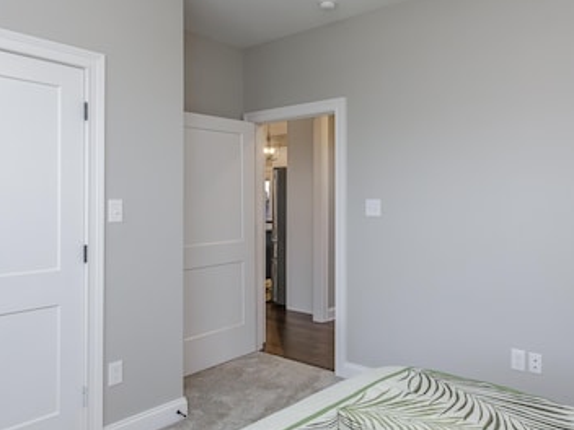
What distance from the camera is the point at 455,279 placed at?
9.37 ft

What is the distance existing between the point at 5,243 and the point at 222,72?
2285 mm

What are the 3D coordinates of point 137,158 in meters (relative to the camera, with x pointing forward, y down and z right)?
(2.60, -0.31, -0.81)

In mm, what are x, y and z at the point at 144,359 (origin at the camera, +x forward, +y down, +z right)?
(2660, 799, -785)

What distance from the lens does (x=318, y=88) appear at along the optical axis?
3.51 metres

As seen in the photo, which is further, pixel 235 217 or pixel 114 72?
pixel 235 217

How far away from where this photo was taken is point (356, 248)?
131 inches

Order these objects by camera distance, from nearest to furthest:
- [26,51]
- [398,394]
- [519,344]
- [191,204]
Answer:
[398,394] < [26,51] < [519,344] < [191,204]

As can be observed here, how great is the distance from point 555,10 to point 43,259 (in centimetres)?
292

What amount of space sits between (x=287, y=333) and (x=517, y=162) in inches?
110

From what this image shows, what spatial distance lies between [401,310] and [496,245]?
0.77 meters

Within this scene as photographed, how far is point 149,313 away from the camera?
2.68 meters

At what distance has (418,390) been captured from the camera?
158 centimetres

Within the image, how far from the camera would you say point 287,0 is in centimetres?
302

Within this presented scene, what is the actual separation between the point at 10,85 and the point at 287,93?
2.02 m

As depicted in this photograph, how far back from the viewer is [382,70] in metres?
3.16

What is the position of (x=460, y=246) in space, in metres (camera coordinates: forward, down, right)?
(2.83, 0.19, 1.07)

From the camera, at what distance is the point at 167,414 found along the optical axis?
2.76m

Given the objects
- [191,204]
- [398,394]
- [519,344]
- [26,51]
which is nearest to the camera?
[398,394]

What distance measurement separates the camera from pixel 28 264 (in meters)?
2.23

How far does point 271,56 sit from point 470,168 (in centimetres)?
189

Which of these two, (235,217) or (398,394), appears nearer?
(398,394)
